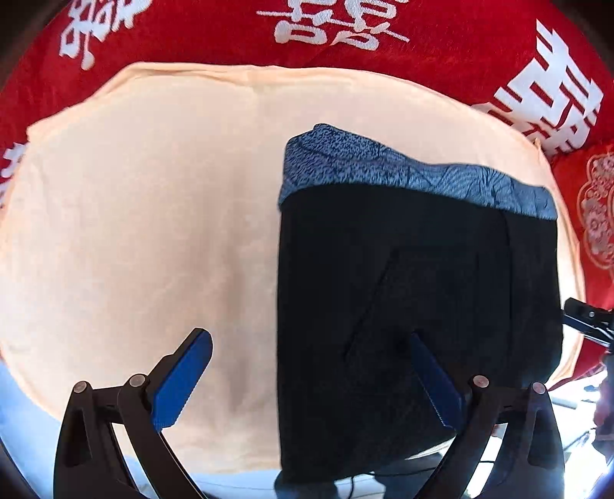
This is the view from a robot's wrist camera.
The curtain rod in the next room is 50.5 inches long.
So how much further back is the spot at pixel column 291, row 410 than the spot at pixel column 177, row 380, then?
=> The spot at pixel column 291, row 410 is farther by 1.4 inches.
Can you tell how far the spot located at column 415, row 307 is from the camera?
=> Approximately 4.5 inches.
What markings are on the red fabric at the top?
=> White character-like symbols
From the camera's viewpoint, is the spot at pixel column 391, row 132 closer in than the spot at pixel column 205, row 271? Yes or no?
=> No.
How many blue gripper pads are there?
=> There are two blue gripper pads.
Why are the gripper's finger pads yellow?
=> They're blue, not yellow.
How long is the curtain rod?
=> 50.5 inches
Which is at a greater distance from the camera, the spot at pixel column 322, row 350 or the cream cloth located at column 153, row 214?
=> Farther: the cream cloth located at column 153, row 214
